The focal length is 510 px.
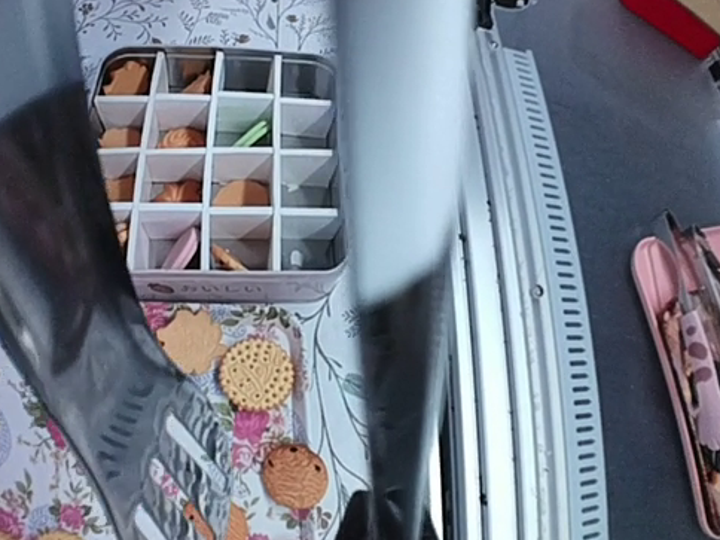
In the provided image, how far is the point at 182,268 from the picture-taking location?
298mm

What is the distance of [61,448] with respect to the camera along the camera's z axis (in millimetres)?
276

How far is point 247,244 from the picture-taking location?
1.119 ft

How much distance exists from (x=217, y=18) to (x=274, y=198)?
9.18 inches

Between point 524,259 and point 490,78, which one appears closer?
point 524,259

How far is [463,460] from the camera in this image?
13.46 inches

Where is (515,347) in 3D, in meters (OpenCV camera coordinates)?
(0.120, 0.061, 0.378)

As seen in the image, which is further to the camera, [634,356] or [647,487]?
[634,356]

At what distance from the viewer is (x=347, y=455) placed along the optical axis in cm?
32.4

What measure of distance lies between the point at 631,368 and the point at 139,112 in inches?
17.70

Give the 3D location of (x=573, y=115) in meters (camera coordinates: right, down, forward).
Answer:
(0.226, -0.164, 0.489)

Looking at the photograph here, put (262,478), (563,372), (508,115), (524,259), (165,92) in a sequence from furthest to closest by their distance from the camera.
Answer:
(508,115) → (524,259) → (563,372) → (165,92) → (262,478)

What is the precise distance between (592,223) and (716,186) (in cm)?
24.9

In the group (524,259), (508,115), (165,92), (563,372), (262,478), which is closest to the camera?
(262,478)

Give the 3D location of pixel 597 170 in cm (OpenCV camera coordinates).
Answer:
(24.0, -10.0, 46.9)

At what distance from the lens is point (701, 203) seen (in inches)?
19.76

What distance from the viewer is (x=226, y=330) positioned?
0.326 metres

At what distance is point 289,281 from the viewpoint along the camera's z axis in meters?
0.309

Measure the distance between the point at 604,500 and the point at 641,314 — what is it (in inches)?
6.89

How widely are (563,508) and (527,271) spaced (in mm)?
195

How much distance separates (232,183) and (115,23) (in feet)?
0.754

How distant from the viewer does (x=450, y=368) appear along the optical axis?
0.369 meters

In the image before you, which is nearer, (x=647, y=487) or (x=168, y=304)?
(x=168, y=304)
